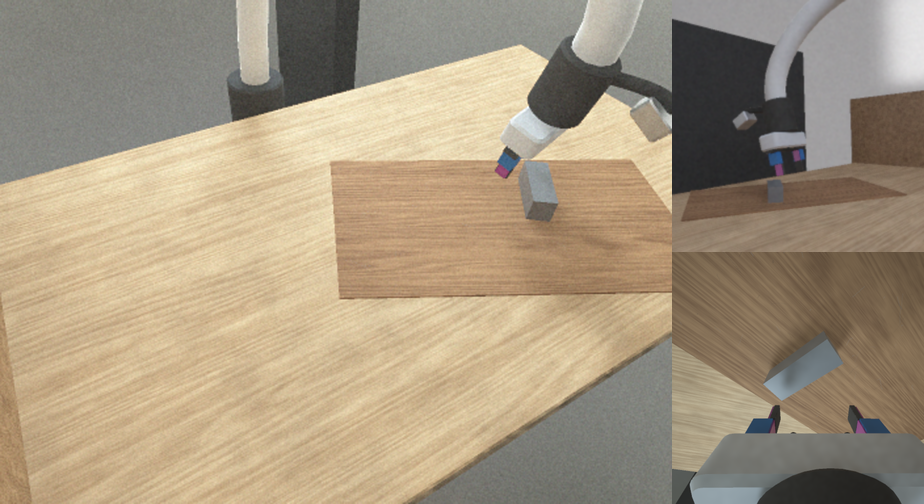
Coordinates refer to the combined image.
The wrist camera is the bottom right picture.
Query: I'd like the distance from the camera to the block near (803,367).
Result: 135 mm
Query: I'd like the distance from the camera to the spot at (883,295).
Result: 123 mm
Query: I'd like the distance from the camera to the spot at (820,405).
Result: 202 mm
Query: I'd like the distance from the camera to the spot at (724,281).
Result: 128 mm
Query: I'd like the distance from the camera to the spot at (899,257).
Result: 108 mm
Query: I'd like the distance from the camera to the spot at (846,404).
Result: 197 mm
